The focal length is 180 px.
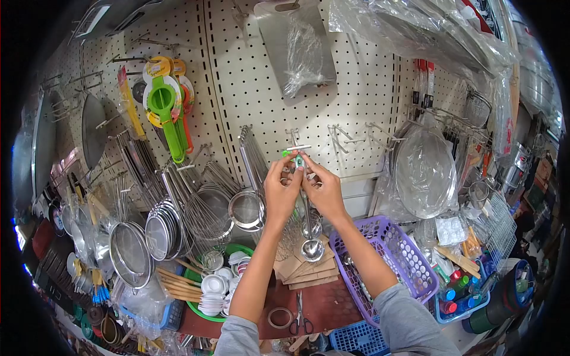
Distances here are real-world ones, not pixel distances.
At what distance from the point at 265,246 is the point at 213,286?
379 millimetres

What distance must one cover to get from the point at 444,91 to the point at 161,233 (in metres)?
1.07

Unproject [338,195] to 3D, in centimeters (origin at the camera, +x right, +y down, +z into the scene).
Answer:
(9.3, 3.4, 36.4)

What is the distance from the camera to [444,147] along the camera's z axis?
465mm

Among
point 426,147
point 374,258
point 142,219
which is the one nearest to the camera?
point 374,258

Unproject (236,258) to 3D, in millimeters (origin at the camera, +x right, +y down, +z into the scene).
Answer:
(-214, 302, 624)

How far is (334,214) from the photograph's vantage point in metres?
0.35

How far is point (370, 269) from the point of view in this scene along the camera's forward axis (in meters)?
0.33

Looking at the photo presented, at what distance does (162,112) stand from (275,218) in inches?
12.64

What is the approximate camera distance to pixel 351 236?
1.132 feet

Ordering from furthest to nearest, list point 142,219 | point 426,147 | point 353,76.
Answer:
point 142,219, point 426,147, point 353,76

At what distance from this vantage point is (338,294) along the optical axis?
1.984 ft

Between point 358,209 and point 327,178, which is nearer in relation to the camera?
point 327,178

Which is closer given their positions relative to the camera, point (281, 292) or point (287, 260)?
point (287, 260)

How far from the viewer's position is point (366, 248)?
0.34 m

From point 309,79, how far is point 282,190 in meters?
0.26

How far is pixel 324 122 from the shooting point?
0.49 m

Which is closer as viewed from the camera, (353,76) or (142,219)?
(353,76)

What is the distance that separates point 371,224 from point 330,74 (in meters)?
0.67

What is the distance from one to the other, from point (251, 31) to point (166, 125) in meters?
0.29

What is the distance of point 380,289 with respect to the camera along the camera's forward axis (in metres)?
0.31

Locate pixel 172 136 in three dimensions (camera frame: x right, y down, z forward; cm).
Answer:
(-25.2, -9.0, 31.6)

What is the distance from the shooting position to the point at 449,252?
563 mm
